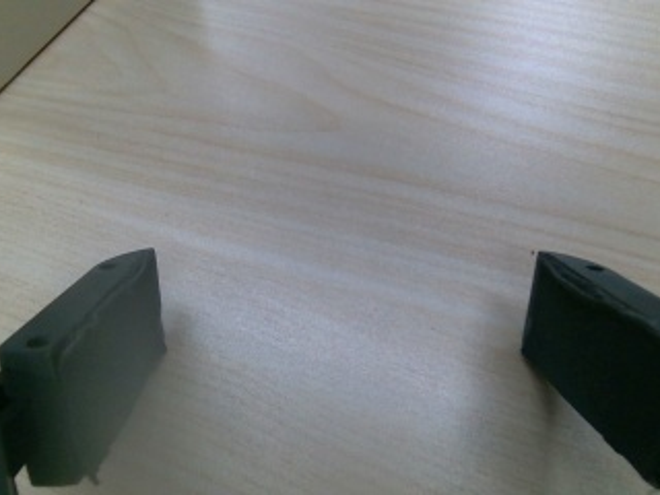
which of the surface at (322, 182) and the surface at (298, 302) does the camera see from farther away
surface at (322, 182)
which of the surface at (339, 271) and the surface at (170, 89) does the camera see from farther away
surface at (170, 89)
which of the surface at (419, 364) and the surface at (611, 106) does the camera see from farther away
surface at (611, 106)
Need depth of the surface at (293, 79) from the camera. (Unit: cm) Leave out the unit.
18.2
